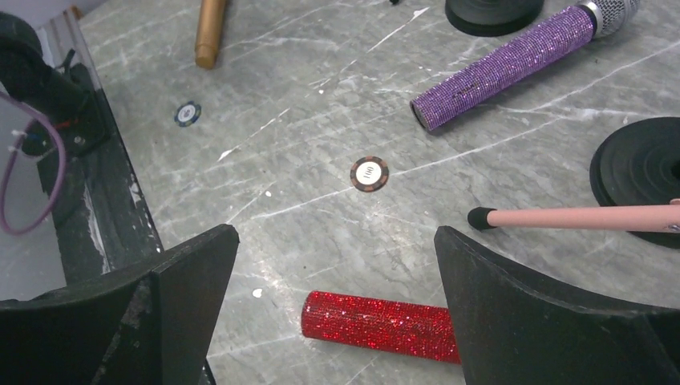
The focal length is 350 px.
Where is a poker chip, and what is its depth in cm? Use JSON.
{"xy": [369, 172], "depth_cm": 36.2}
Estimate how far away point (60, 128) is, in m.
0.51
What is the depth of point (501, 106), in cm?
35.8
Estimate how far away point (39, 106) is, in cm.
47.3
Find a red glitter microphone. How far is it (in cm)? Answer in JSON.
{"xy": [402, 328], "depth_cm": 26.1}
